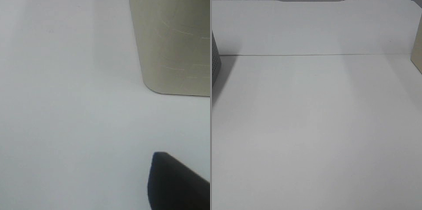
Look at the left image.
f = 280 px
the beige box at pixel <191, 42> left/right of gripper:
Right
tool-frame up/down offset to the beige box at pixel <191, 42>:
Up: 9 mm
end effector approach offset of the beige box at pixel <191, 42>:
275 mm
